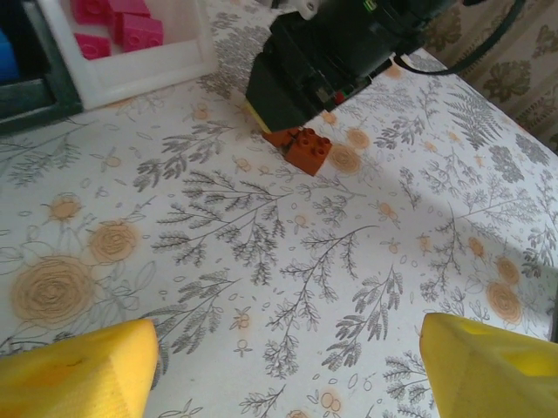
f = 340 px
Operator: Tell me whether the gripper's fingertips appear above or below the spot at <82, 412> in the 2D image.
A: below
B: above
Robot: B
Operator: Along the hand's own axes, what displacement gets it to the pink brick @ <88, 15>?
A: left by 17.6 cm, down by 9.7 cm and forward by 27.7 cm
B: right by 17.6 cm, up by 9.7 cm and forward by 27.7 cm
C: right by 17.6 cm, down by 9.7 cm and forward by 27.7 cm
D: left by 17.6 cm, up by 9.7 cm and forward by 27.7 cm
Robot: D
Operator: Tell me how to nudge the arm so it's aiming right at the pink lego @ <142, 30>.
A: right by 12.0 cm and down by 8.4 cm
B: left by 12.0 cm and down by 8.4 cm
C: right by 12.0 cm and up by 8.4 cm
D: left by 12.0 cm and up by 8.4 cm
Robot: D
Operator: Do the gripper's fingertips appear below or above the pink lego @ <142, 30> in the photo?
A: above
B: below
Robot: B
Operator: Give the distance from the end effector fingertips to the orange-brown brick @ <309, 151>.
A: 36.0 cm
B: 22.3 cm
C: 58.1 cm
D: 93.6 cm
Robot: B
